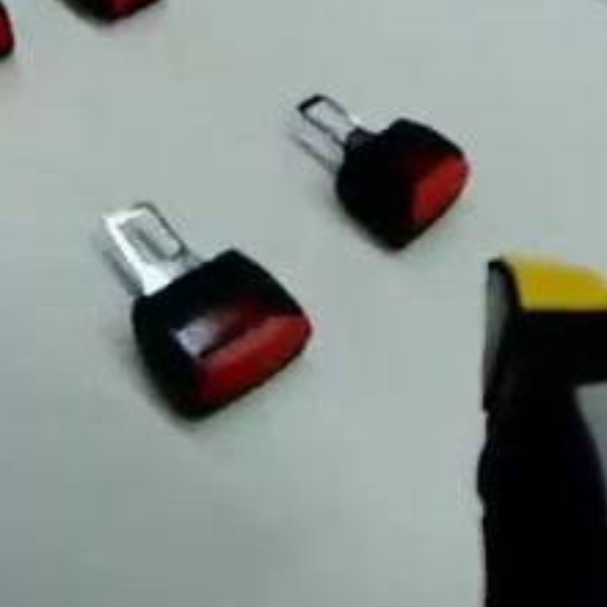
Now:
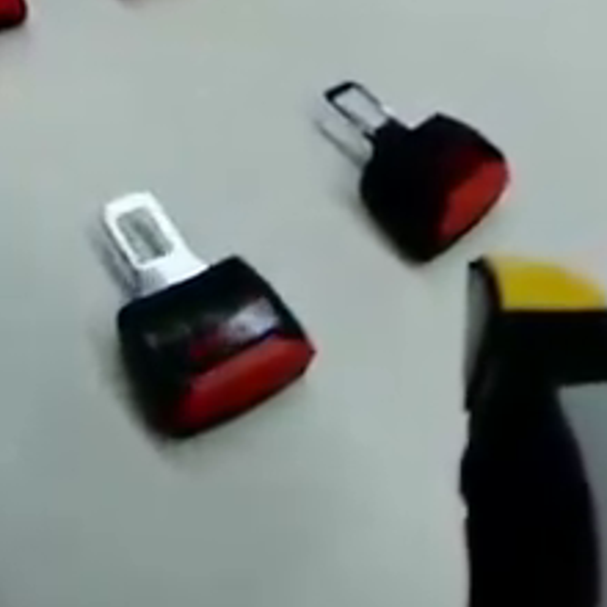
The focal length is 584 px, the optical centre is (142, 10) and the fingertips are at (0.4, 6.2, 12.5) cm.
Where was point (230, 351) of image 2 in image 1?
[237, 333]
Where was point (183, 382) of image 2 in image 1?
[197, 363]
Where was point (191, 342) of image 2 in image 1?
[201, 327]
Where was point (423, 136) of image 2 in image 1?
[388, 140]
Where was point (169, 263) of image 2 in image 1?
[171, 263]
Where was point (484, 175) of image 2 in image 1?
[446, 170]
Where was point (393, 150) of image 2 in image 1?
[362, 153]
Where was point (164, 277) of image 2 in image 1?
[168, 274]
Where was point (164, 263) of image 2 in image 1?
[166, 263]
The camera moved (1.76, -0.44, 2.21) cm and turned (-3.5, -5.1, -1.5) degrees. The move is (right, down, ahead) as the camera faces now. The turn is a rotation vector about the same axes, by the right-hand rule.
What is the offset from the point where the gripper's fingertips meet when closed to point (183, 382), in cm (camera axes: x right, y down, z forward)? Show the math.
Same point in image 1: (197, 363)
Lens distortion: too large to triangulate
Depth ≈ 14.0 cm
Right of the camera ≈ 1.2 cm
Down from the camera ≈ 10.5 cm
From the fingertips = (right, down, depth) - fingertips = (1.2, 10.5, 14.0) - (0.4, 6.2, 12.5) = (0.8, 4.3, 1.5) cm
If I closed now, would that point be between the fingertips? no
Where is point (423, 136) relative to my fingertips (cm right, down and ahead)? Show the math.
Same point in image 1: (388, 140)
Lens distortion: too large to triangulate
Depth ≈ 20.3 cm
Right of the camera ≈ 10.8 cm
Down from the camera ≈ 4.9 cm
From the fingertips = (right, down, depth) - fingertips = (10.8, 4.9, 20.3) - (0.4, 6.2, 12.5) = (10.4, -1.3, 7.8) cm
If I closed now, would that point be between the fingertips? no
